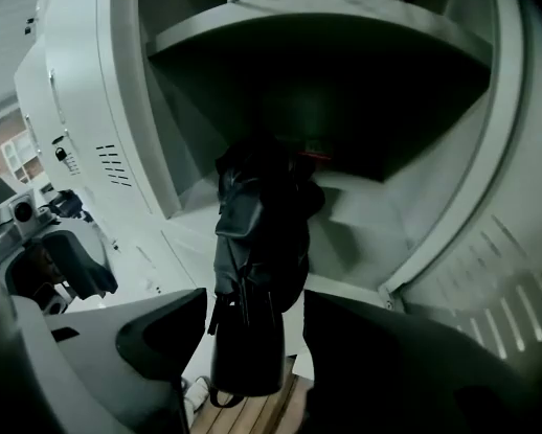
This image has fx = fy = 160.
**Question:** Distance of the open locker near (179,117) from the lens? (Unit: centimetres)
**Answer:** 17.6

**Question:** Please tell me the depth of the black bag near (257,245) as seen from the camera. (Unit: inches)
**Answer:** 3.8

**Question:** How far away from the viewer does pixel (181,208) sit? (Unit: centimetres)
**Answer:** 19.1

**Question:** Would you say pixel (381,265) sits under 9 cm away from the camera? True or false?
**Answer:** False

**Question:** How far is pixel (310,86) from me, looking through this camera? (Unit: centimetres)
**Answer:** 34.2

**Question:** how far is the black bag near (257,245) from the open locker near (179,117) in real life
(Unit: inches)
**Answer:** 8.4

